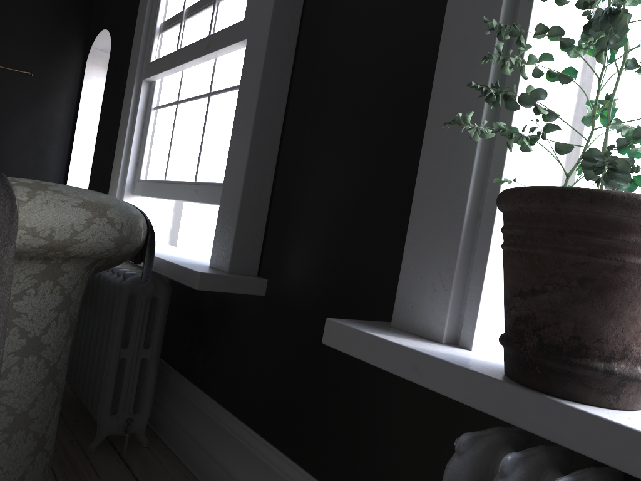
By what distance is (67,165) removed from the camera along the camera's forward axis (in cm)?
539

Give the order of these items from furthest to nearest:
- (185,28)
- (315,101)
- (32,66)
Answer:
(32,66) → (185,28) → (315,101)

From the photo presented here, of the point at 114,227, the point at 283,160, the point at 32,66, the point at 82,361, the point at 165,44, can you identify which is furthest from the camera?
the point at 32,66

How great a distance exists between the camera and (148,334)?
8.66ft

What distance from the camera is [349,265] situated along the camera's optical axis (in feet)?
5.97

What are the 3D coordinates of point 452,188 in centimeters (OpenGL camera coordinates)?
(32, 15, -134)

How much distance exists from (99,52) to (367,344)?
5.03 metres

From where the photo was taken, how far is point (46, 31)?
16.9 ft

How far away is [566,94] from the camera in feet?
4.99

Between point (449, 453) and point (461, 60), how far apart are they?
986 millimetres

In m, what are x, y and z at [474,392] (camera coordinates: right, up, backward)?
(0.29, -0.26, -1.03)

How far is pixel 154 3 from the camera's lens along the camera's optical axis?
3.48 meters

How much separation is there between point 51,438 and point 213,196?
1192mm

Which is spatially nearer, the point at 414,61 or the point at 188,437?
the point at 414,61

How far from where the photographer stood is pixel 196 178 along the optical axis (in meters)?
2.80

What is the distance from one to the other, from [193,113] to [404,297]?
1982 mm

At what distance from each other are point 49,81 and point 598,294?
5516mm

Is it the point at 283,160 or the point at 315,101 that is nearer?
the point at 315,101

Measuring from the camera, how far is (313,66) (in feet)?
7.02

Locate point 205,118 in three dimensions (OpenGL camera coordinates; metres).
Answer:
(-0.58, 0.67, -2.81)

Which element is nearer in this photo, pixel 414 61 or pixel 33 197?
pixel 33 197

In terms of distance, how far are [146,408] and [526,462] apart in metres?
2.07

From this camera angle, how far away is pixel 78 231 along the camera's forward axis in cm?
151
